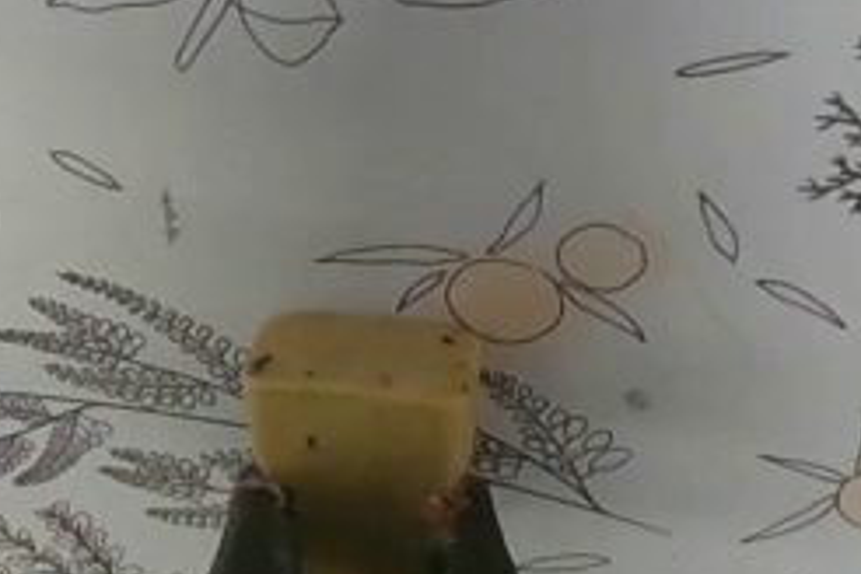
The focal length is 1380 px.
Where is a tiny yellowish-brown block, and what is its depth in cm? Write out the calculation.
Location: (358, 400)
Opposite edges: (256, 460), (461, 482)
Size in the image = √((461 − 256)² + (482 − 460)²) = 206 px
Physical size ≈ 2.1 cm
Depth = focal length × physical size / size in the image = 1380 × 2.1 / 206 = 14.1 cm
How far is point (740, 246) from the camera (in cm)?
12.8
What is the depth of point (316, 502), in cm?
14.0
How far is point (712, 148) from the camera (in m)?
0.122
